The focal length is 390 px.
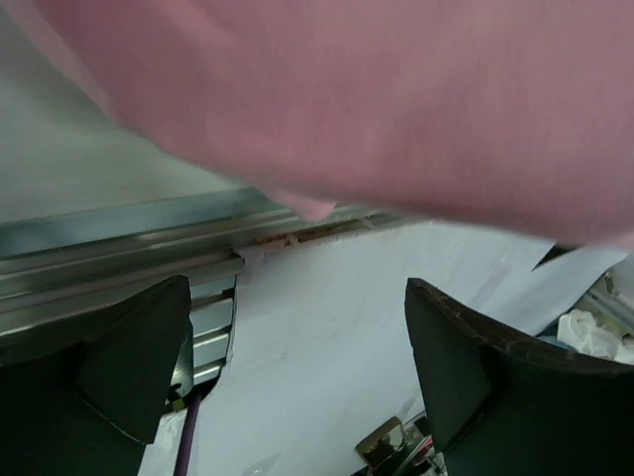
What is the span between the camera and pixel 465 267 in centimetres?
32.8

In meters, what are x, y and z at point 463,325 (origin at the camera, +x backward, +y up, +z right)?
(-0.095, -0.021, 0.038)

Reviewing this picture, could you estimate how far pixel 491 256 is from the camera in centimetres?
34.5

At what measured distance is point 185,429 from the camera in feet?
0.769

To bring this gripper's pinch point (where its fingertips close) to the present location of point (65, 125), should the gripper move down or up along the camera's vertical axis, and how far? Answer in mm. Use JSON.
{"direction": "up", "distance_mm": 49}

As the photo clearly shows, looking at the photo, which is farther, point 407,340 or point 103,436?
point 407,340

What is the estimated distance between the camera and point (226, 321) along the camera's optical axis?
208 mm

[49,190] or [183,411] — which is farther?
[183,411]

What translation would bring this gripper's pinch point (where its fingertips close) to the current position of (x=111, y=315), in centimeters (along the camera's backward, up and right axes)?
(4.8, -0.3, -4.7)

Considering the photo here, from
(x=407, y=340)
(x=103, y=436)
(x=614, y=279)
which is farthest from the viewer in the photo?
(x=614, y=279)

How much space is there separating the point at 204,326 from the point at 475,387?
148mm

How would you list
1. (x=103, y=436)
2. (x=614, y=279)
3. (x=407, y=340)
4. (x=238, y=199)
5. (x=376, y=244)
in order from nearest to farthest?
(x=103, y=436) → (x=238, y=199) → (x=376, y=244) → (x=407, y=340) → (x=614, y=279)

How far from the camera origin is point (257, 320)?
8.60 inches

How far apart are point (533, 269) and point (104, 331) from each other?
47.3 cm

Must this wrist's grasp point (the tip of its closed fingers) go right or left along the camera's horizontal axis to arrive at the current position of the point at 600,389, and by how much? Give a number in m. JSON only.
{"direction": "right", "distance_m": 0.042}

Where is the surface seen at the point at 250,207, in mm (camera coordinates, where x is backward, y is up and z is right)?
(-167, 15, -25)

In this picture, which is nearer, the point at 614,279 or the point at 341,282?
the point at 341,282

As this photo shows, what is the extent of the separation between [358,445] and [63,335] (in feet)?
1.945

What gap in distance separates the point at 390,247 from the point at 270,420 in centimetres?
19.4

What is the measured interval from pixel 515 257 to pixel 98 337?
39.0 centimetres

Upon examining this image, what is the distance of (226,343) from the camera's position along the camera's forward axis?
0.726ft

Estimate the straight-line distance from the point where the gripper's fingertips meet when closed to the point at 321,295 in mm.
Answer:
89

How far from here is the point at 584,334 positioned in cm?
76.6

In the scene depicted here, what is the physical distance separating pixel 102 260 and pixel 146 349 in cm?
5.7

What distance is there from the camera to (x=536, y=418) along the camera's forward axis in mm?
62

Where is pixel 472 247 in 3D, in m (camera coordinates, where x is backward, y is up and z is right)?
(-0.307, -0.004, 0.129)

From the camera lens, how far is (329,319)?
10.33 inches
